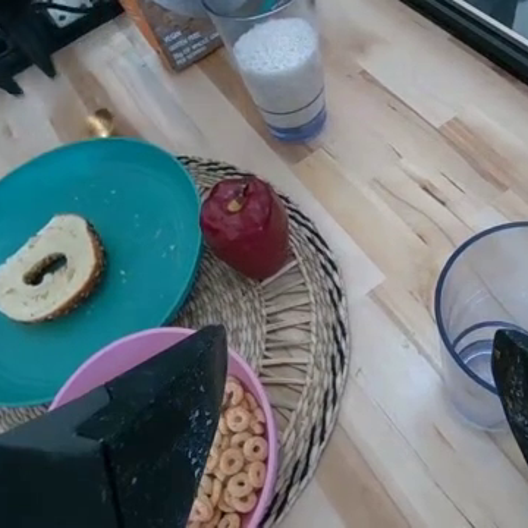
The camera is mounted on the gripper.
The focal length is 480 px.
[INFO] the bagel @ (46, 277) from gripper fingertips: 37.6 cm.
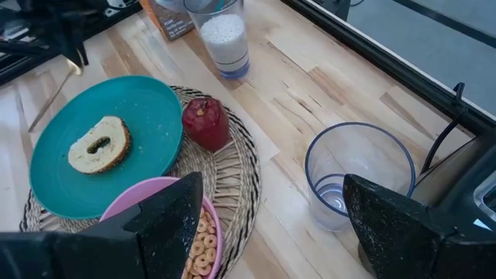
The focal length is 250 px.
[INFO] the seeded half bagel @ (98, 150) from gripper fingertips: 38.1 cm.
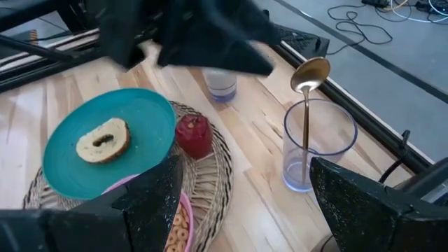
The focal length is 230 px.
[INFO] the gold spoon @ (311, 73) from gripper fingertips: 20.4 cm.
